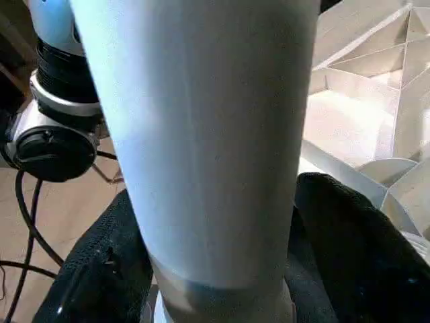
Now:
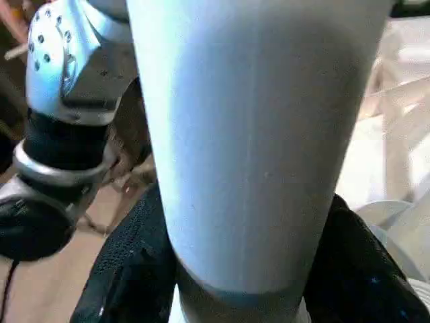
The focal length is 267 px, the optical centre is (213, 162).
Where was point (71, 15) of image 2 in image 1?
out of view
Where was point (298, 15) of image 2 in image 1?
out of view
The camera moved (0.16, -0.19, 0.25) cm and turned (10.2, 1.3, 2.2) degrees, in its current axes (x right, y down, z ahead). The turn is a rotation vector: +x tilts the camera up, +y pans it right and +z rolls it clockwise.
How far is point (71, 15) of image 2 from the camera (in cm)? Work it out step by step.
In image 1: out of view, so can't triangulate
Depth by eye ≈ 19.5 cm
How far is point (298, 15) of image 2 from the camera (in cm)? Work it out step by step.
In image 1: out of view, so can't triangulate
Depth by eye ≈ 3.7 cm
